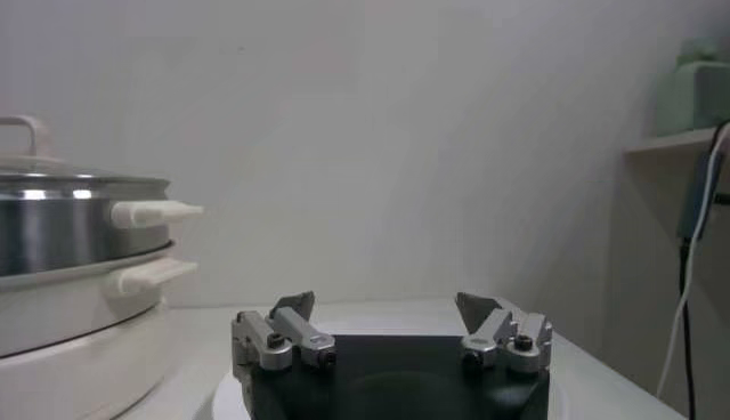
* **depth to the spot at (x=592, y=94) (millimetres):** 747
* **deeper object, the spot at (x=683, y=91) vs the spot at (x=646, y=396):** spot at (x=683, y=91)
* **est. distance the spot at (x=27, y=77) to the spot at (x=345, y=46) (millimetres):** 551
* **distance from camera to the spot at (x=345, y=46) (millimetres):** 685
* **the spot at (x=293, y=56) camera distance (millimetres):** 676
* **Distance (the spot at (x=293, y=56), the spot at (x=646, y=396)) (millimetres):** 695
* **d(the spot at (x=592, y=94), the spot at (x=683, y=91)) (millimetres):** 155
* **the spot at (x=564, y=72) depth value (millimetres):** 737
